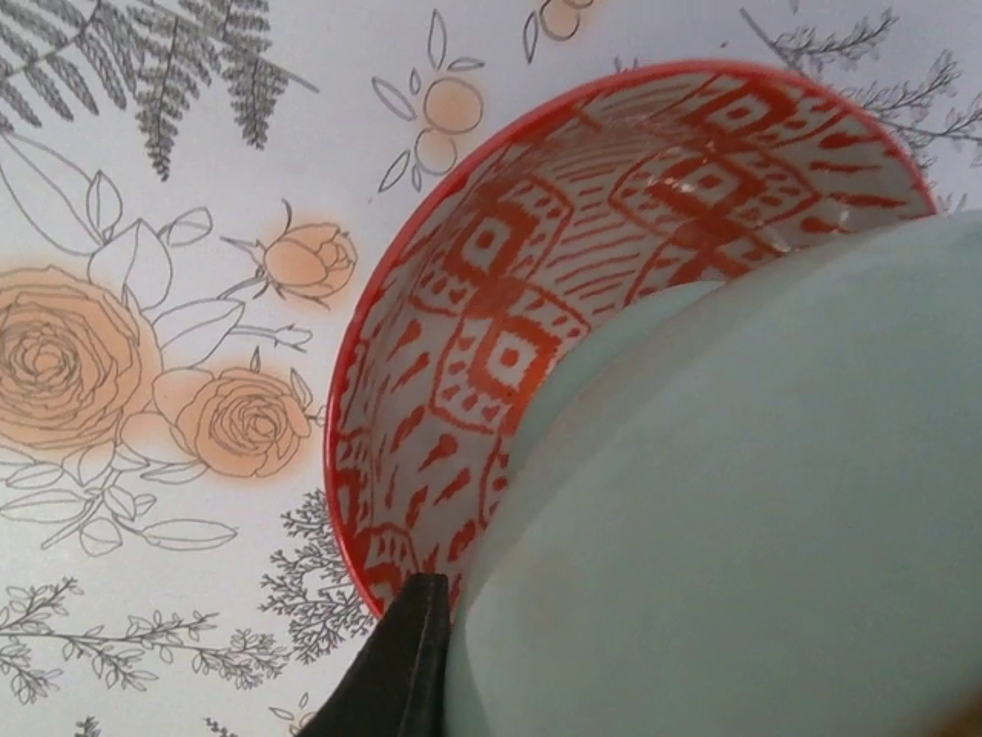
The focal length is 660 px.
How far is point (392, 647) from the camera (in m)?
0.07
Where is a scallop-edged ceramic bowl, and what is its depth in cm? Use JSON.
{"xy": [695, 168], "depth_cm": 12.6}
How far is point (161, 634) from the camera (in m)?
0.16
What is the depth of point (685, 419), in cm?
6.7
